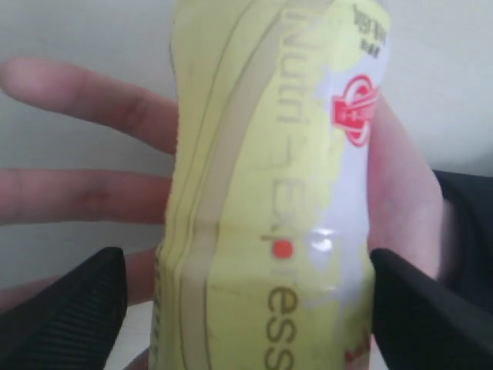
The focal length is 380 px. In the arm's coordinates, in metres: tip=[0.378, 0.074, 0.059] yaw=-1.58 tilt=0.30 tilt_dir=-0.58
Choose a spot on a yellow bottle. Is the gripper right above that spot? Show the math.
Yellow bottle: at (225, 292)
Going straight down, the gripper lands at: (243, 271)
Offset right in the image ≈ -0.011 m
Offset up in the image ≈ 0.011 m, ignoring height (the point only appears below the landing spot because of the viewpoint)
Image right, in the arm's axes = (cos(yaw), sin(yaw)) = (cos(-1.58), sin(-1.58)) = (-0.009, -1.000)
Image up, in the arm's axes = (-sin(yaw), cos(yaw)) = (1.000, -0.009)
Move = offset right × image right + offset up × image up = -0.011 × (-0.009, -1.000) + 0.011 × (1.000, -0.009) = (0.011, 0.011) m
Target = tip + move = (0.378, 0.074) + (0.011, 0.011) = (0.389, 0.085) m
Length of the move = √(0.011² + 0.011²) = 0.016 m
Lined up (within 0.02 m)? 0.016 < 0.02, so yes
